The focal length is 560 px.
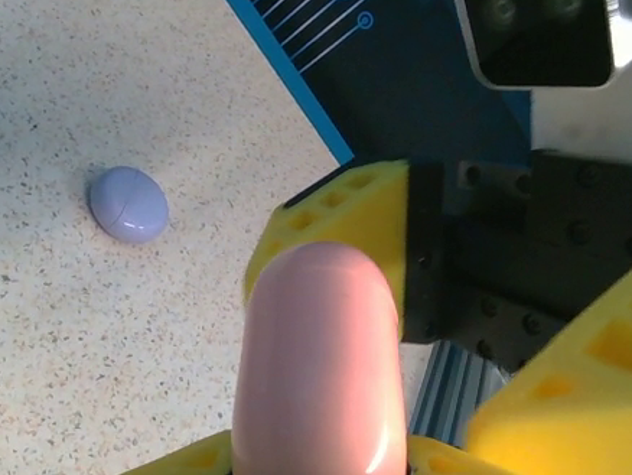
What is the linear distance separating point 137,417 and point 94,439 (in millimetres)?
28

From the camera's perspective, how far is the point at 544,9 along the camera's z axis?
13.3cm

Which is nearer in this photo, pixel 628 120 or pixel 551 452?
pixel 551 452

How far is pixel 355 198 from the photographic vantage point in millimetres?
162

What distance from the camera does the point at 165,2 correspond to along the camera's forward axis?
497 mm

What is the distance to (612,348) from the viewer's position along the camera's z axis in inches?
3.54

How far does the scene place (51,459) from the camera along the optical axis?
0.831ft

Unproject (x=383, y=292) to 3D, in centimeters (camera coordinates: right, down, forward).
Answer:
(0.9, 0.7, 7.5)

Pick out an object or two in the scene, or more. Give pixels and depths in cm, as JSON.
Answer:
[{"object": "pink case", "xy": [321, 406], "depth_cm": 6.0}]

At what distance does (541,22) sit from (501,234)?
6.1cm

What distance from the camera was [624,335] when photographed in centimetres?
9.0

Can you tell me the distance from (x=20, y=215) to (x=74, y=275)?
0.135 feet

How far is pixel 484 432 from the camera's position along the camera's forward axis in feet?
0.270

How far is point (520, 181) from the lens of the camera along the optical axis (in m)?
0.171

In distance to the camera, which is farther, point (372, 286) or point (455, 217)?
point (455, 217)

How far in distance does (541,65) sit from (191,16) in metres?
0.443

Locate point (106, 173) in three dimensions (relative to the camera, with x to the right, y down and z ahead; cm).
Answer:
(-12.5, -3.8, 33.7)

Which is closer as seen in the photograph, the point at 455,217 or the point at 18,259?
the point at 455,217
